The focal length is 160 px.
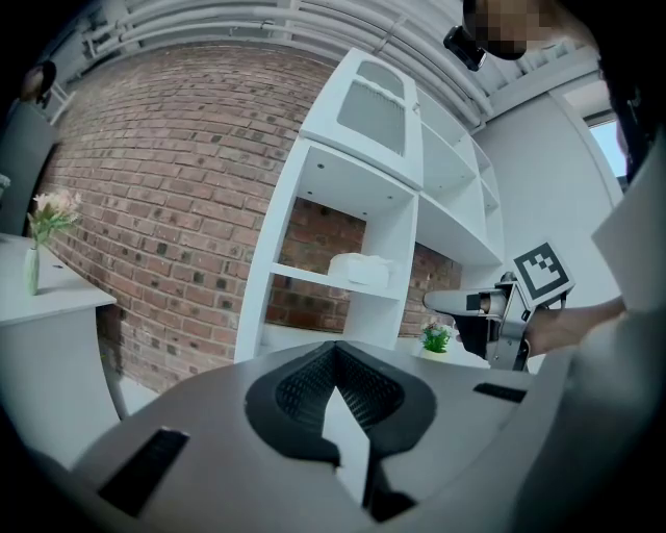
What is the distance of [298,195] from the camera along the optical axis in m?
0.45

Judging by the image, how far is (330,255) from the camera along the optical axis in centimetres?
58.3

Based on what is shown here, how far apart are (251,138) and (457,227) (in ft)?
2.69

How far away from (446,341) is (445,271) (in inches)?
19.77

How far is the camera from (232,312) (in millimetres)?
465

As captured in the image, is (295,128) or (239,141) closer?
(239,141)

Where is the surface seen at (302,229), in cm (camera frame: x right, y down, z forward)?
(-11.1, -13.1, 55.0)

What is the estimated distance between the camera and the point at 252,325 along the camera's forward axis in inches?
8.44

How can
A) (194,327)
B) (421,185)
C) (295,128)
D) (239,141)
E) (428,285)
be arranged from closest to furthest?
(421,185) < (194,327) < (239,141) < (295,128) < (428,285)

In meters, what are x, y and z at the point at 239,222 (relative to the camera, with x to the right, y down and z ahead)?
(-0.316, -0.149, 0.478)

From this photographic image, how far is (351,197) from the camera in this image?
40.6cm

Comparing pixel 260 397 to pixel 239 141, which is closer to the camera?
pixel 260 397

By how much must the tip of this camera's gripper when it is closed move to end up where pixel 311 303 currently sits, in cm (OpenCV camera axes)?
(-8.6, 8.2, 44.8)

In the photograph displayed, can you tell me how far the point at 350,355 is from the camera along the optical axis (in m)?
0.09

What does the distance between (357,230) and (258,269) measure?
1.568 feet

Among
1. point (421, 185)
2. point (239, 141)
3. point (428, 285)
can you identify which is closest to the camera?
point (421, 185)

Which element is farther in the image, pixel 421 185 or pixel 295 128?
pixel 295 128

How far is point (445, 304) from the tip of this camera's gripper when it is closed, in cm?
13.9

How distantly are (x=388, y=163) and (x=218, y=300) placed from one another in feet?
2.04

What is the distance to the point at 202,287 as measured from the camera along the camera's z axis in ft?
1.42

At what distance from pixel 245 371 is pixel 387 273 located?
0.931 feet

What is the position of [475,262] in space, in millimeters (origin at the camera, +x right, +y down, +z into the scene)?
(754, -17, 670)

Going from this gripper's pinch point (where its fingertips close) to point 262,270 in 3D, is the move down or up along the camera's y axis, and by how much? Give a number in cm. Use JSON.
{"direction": "up", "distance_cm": 4.7}

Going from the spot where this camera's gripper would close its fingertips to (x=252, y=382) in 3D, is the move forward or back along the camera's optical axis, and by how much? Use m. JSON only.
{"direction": "back", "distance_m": 0.055}

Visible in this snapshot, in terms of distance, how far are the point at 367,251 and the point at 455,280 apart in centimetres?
79.5

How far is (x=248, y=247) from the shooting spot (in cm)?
48.8

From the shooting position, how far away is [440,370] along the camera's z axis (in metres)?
0.06
